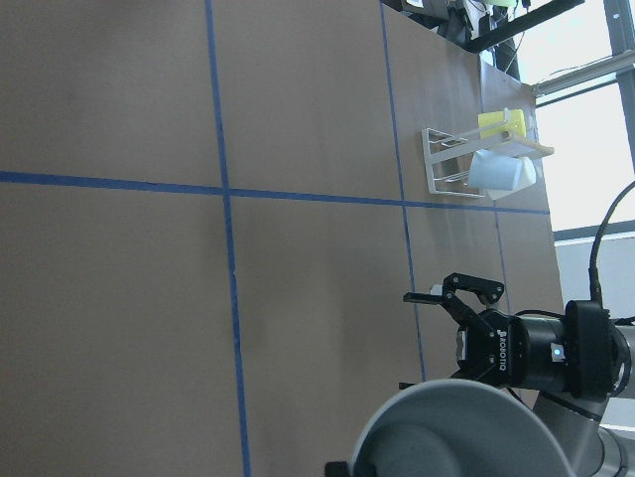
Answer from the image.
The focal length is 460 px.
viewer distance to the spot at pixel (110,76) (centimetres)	48.3
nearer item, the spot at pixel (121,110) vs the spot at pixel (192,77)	spot at pixel (121,110)
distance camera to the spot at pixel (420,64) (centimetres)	102.6
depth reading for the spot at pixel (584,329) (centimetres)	44.0
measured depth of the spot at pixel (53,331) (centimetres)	41.0
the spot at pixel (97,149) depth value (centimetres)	46.3
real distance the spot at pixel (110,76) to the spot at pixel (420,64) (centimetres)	73.5
